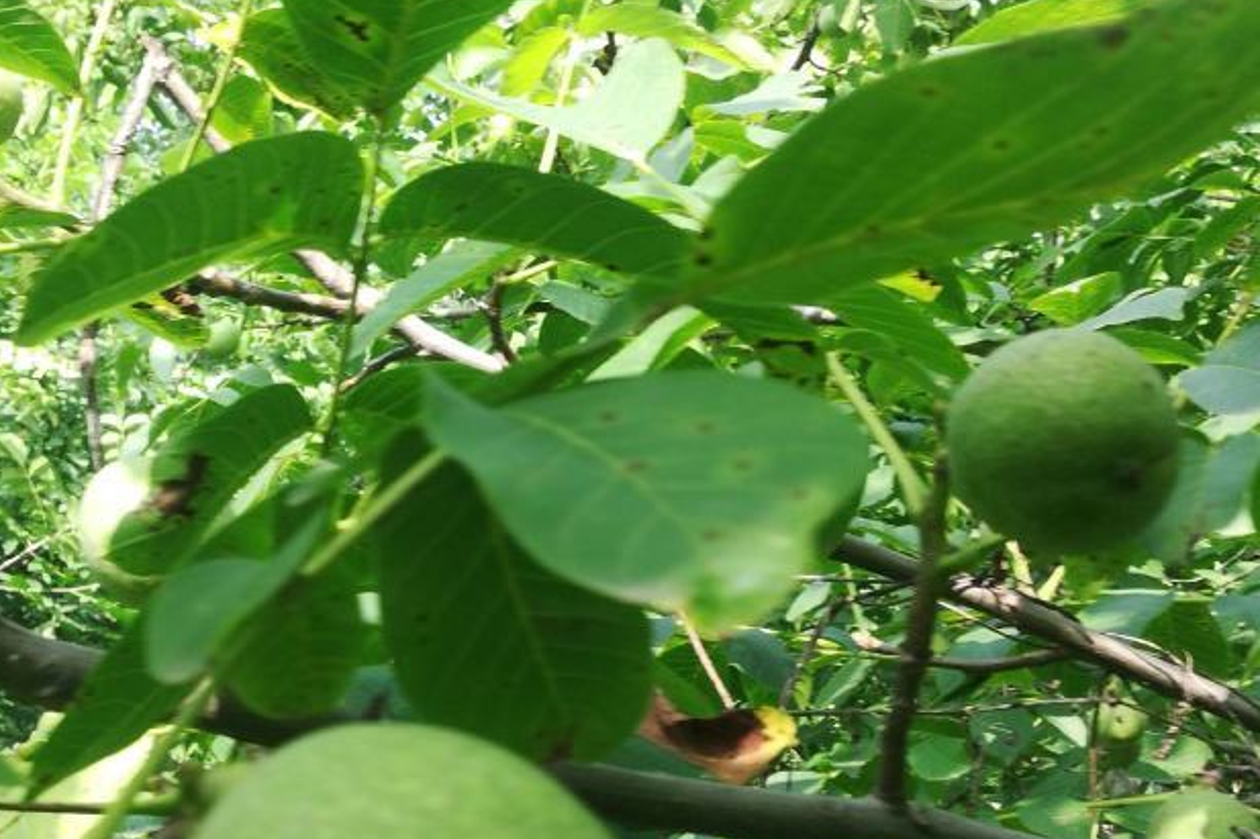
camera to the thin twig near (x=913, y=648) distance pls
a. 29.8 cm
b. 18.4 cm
a. 29.8 cm
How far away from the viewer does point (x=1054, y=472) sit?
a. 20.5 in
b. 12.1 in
b. 12.1 in
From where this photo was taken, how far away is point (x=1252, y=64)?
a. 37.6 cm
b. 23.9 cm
b. 23.9 cm
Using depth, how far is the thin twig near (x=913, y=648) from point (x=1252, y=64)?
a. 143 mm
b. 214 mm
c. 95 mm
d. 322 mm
c. 95 mm
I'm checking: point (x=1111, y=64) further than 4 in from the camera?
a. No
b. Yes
b. Yes
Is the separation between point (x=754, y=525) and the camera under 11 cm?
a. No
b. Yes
a. No
